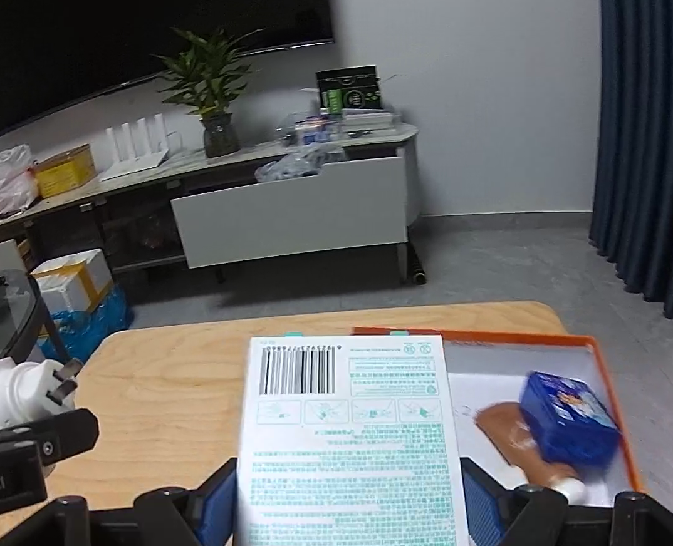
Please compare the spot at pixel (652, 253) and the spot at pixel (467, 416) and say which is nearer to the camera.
The spot at pixel (467, 416).
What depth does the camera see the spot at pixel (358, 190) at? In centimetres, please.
120 cm.
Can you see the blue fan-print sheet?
No.
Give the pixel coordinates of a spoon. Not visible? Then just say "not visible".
not visible
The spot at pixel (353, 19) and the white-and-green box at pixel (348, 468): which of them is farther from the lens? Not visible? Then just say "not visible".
The spot at pixel (353, 19).
